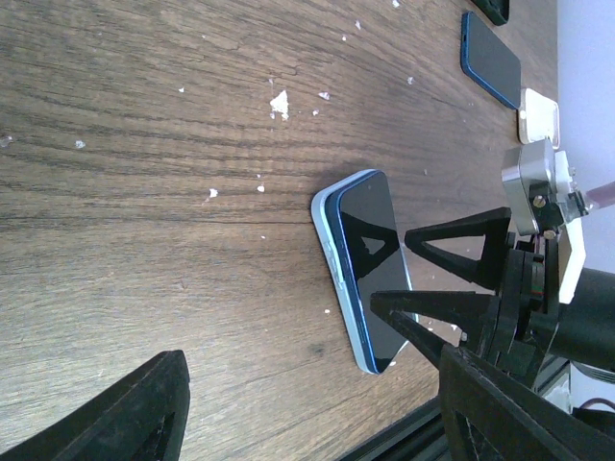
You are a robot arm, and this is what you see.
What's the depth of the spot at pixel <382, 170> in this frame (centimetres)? 31.8 cm, roughly.
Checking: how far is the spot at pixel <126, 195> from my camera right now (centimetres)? Roughly 18.2 cm.
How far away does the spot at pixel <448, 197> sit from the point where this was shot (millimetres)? I'd estimate 392 mm.
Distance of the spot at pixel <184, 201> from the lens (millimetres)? Roughly 202 mm from the viewpoint.
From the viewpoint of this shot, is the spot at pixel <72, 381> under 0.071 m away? No
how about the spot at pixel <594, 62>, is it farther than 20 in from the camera Yes
